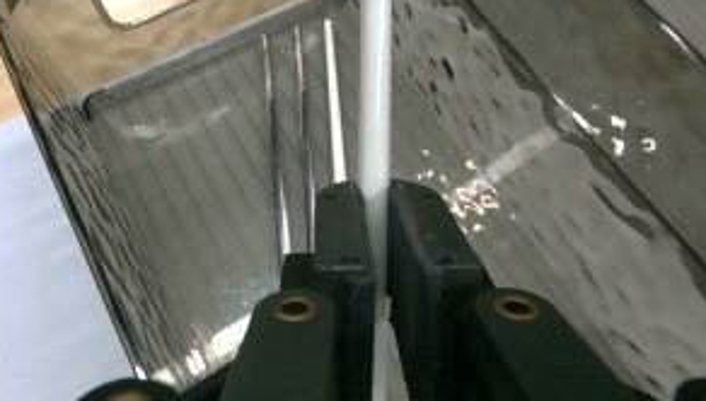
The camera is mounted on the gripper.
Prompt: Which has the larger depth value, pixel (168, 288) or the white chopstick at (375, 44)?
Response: pixel (168, 288)

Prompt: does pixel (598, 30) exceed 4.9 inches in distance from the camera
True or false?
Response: true

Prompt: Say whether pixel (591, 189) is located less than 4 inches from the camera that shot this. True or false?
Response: false

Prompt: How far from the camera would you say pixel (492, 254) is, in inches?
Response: 9.0 inches

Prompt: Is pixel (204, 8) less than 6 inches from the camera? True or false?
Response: false

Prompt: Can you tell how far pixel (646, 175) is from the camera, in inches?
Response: 9.0 inches

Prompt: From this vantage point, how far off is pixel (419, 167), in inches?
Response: 9.6 inches

